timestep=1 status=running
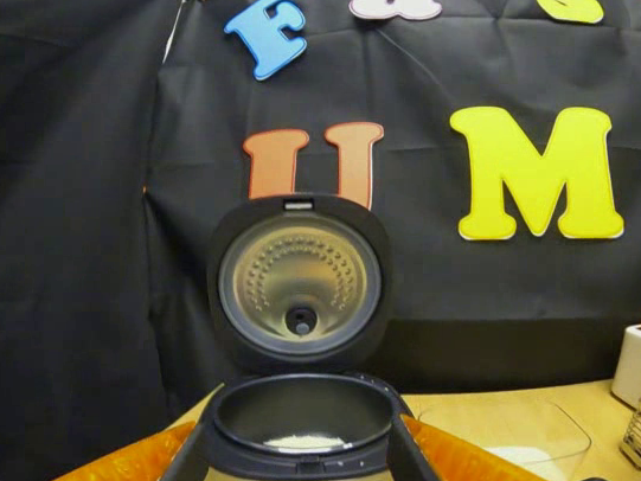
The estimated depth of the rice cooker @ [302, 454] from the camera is 25 cm.
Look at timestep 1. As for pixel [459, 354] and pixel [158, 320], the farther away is pixel [158, 320].
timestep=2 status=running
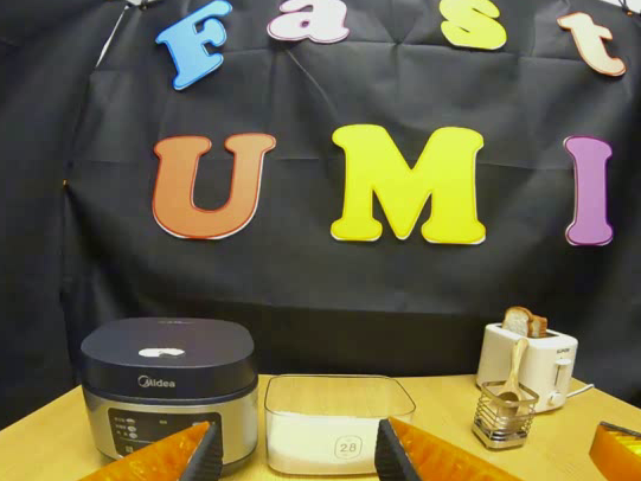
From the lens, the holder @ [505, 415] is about 43 cm away.
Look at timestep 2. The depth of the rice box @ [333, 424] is 37 cm.
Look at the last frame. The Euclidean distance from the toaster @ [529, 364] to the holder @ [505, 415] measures 14 cm.
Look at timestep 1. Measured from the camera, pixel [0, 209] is 58 cm away.
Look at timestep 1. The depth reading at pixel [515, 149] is 61 cm.
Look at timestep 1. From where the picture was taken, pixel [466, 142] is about 66 cm away.
